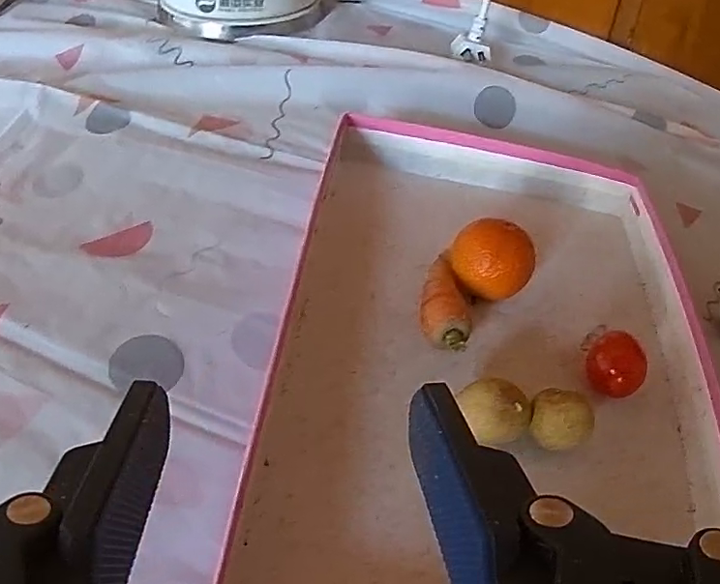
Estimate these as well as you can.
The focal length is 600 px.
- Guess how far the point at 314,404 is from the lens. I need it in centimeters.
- 22.9 centimeters.
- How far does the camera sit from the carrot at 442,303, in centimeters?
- 25.2 centimeters.
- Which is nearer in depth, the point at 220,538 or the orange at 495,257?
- The point at 220,538.
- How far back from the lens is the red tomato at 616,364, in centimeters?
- 24.1 centimeters.
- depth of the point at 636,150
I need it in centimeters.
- 41.2 centimeters.
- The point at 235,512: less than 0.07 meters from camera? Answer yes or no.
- No.
